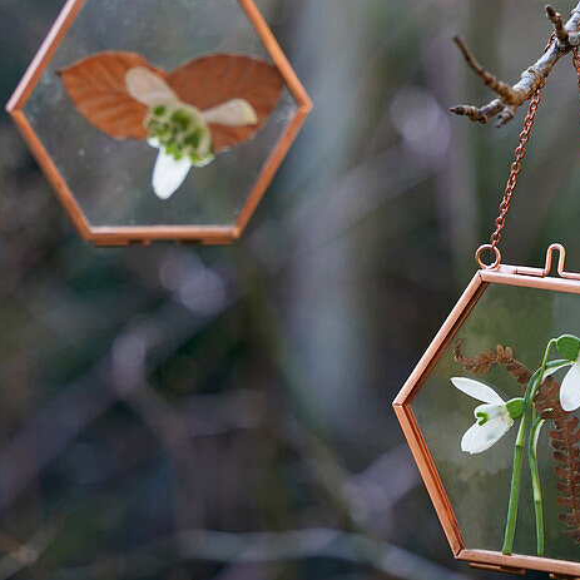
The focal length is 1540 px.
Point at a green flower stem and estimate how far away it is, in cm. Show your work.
Position in the image: (533, 464)
Edge pixels: (510, 553), (551, 340)
Size in the image = √((551 − 510)² + (553 − 340)²) = 217 px
True size ≈ 7.9 cm
Depth = focal length × true size / size in the image = 1540 × 7.9 / 217 = 56.1 cm
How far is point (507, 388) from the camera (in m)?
0.565
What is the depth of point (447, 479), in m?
0.572
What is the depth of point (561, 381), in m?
0.562
